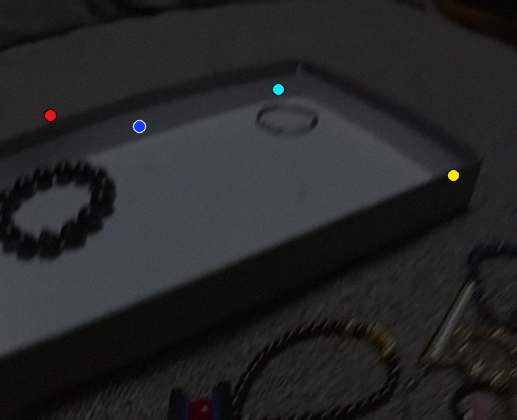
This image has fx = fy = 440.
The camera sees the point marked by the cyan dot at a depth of 37.9 centimeters.
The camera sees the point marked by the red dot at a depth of 37.0 centimeters.
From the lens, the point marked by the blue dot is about 32.2 centimeters away.
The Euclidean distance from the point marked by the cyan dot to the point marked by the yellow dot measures 18.7 centimeters.
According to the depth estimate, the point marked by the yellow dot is 23.9 centimeters from the camera.
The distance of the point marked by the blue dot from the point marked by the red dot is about 11.4 centimeters.
